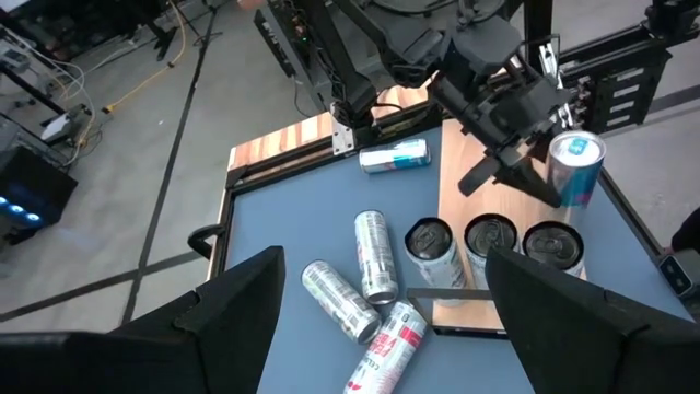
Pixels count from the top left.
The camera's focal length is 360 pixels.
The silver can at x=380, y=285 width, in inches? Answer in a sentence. For the silver can at x=380, y=285, the width is 2 inches.
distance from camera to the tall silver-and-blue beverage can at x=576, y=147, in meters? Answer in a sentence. The tall silver-and-blue beverage can at x=576, y=147 sits 0.40 meters from the camera.
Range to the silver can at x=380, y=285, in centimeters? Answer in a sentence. In camera coordinates, the silver can at x=380, y=285 has a depth of 55 centimeters.
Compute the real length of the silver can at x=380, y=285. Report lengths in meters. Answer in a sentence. Based on the photo, the length of the silver can at x=380, y=285 is estimated at 0.16 meters.
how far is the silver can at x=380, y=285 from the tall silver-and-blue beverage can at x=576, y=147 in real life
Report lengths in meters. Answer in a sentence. From the tall silver-and-blue beverage can at x=576, y=147 to the silver can at x=380, y=285 it is 0.32 meters.
